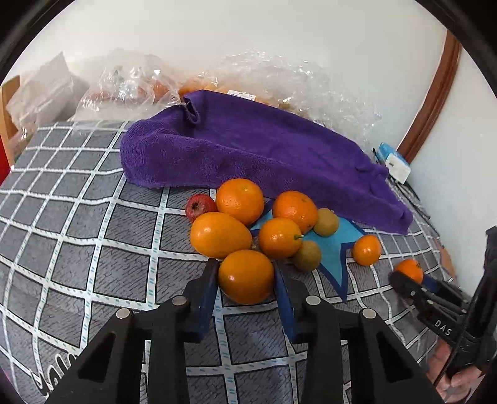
(1) Suppose a cable pulls the blue star and the small smooth orange fruit near (245, 275) toward the lens at the same speed. Does the small smooth orange fruit near (245, 275) arrive first?
Solution: yes
(2) Which sits closer to the frame's right border: the blue star or the small smooth orange fruit near (245, 275)?
Solution: the blue star
(3) To retreat from the blue star, should a gripper at the image's centre head left or right in the picture?
Solution: left
(4) Which vertical edge of the picture, left or right, is nearest to the purple towel near (159, 153)?
Solution: left
(5) Which way should I slide the crop box to centre the purple towel near (159, 153), left or right?
Solution: left
